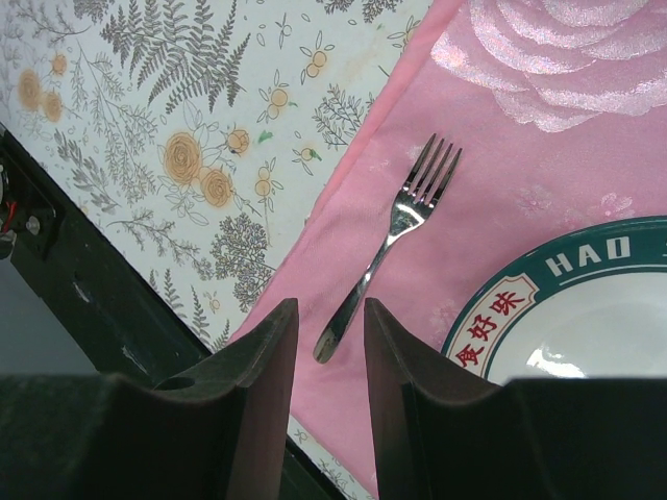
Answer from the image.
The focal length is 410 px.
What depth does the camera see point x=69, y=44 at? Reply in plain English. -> Looking through the camera, point x=69, y=44 is about 0.361 meters away.
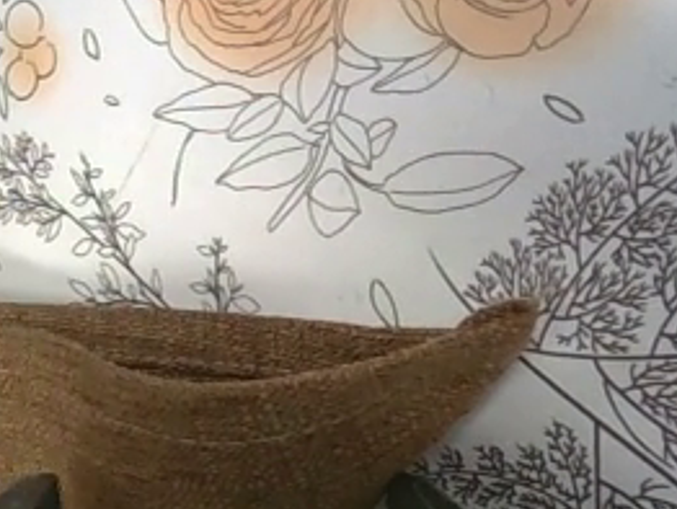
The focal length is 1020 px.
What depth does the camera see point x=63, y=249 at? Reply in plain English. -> Looking through the camera, point x=63, y=249 is about 0.184 meters away.
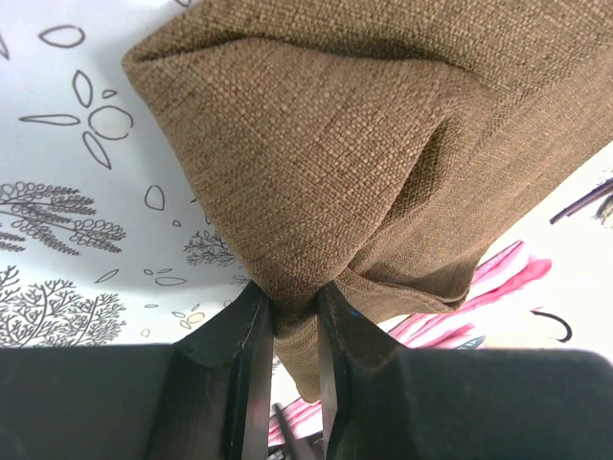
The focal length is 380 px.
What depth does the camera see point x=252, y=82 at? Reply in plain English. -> Looking through the camera, point x=252, y=82 is about 0.074 meters away.
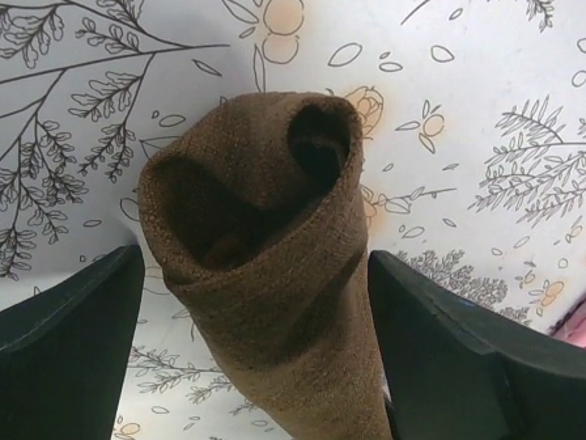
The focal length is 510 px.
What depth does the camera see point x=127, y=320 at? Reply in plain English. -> Looking through the camera, point x=127, y=320 is about 0.135 meters away.
